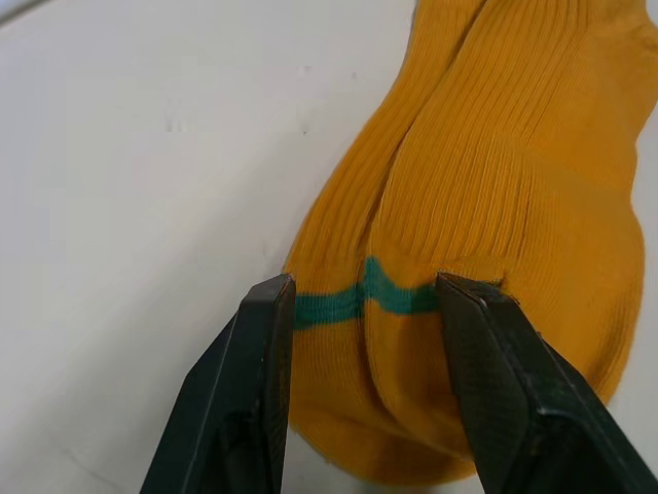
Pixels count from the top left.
Operator: Determine whether the surface at (x=44, y=19) is located at a distance greater than 30 centimetres from the camera.
A) No
B) Yes
Robot: A
Operator: What's the camera's distance to the surface at (x=327, y=322)?
A) 9.7 centimetres
B) 6.6 centimetres
C) 4.5 centimetres
Robot: A
Operator: is the surface at (x=481, y=60) nearer to camera compared to the surface at (x=500, y=240)
A) Yes
B) No
Robot: B
Operator: Depth of the surface at (x=458, y=94) from the viewer?
A) 13.2 centimetres
B) 25.5 centimetres
C) 6.8 centimetres
D) 49.4 centimetres
Robot: A
Operator: What's the camera's distance to the surface at (x=434, y=108)?
A) 12.8 centimetres
B) 22.2 centimetres
Robot: A
